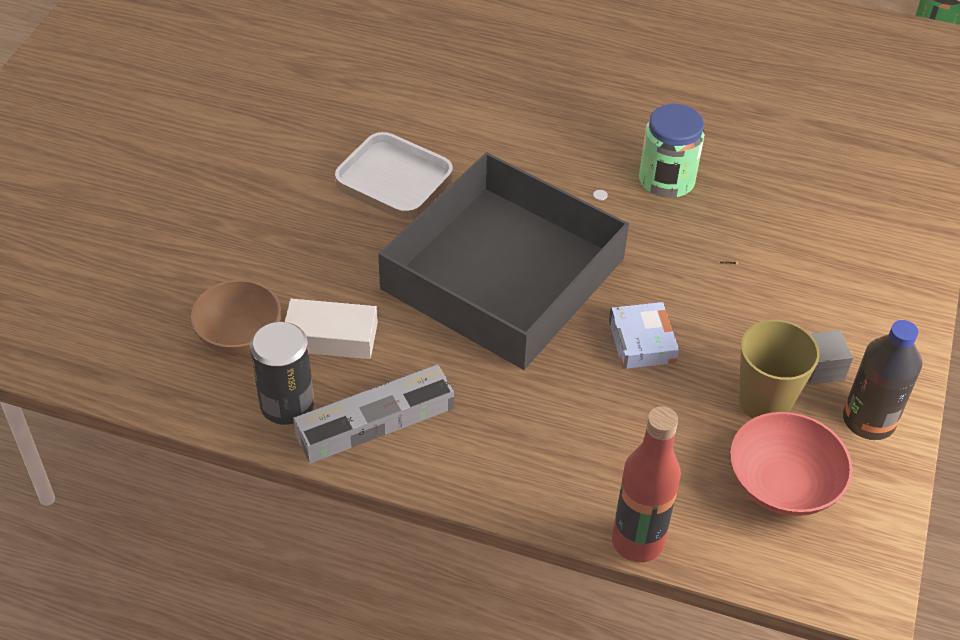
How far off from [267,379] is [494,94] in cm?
68.0

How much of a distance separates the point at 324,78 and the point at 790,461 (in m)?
0.92

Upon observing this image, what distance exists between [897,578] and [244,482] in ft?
4.60

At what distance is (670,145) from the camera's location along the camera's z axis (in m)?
1.85

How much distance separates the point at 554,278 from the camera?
181.7 cm

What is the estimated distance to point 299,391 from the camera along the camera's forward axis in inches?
63.53

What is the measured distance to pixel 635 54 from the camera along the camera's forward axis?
213.1 cm

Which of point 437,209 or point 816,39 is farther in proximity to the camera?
point 816,39

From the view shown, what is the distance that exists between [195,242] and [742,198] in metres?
0.76

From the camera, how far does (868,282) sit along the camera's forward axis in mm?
1829

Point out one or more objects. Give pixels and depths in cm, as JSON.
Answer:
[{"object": "can", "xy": [282, 372], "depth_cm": 157.5}, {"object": "bowl", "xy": [233, 315], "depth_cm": 175.8}]

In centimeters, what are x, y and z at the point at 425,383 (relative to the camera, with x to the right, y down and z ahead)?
(-6.6, 7.6, 165.5)

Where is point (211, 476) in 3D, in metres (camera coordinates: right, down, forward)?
(-0.510, 0.297, 2.609)

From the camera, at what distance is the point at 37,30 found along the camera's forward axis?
84.12 inches

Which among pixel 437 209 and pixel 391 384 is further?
pixel 437 209

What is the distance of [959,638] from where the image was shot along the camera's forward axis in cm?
242.2

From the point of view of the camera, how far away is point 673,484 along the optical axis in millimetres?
1442

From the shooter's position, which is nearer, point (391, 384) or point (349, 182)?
point (391, 384)
